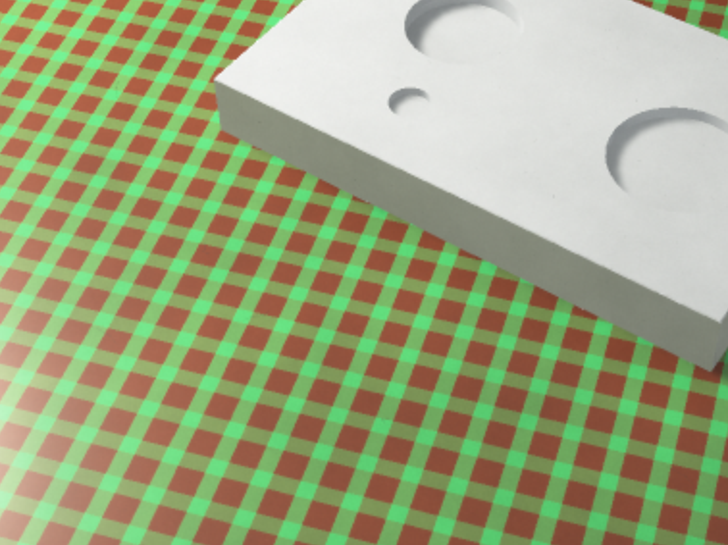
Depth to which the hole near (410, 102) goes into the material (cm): 0.4
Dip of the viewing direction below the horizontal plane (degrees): 49
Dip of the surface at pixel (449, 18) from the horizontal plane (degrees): 0
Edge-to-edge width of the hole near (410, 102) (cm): 1.7
